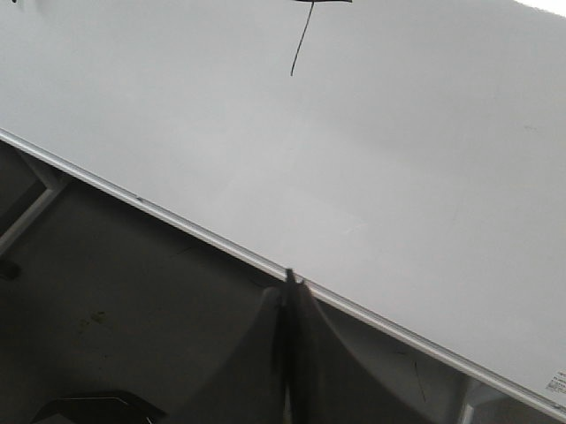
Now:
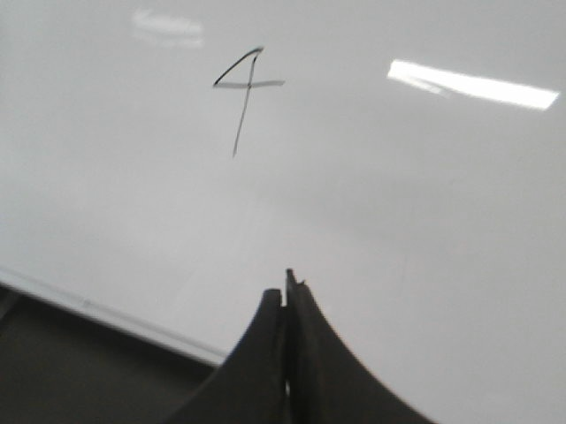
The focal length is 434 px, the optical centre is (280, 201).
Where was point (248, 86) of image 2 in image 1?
[314, 0]
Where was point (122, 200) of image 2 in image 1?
[174, 108]
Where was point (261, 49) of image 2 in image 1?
out of view
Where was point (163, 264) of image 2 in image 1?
[210, 175]
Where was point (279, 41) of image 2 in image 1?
out of view
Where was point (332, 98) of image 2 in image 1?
[406, 22]
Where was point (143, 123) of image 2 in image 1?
[200, 29]
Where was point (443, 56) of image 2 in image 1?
out of view
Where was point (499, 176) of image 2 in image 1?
out of view
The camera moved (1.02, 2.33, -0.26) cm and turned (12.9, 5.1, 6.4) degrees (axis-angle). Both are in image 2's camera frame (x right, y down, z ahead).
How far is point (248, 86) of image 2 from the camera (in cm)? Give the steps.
Match in image 1: (314, 0)
Lens distortion: small
Without the rotation = (314, 0) rotated by (-12.9, -5.1, -6.4) degrees = (258, 109)
Parallax in y = 109 - 86 = 23 px
Pixels from centre = 109 - 201 = -92 px
Depth = (focal length · move down - pixels from centre · move ahead) / parallax = (434 · 2.33 - (-92) · (-0.26)) / 23 = (1011.22 - 23.92) / 23 = 987.3 / 23 = 42.9 cm
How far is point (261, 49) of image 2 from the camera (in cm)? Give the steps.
Match in image 1: out of view, so can't triangulate
Estimated depth ≈ 41.6 cm
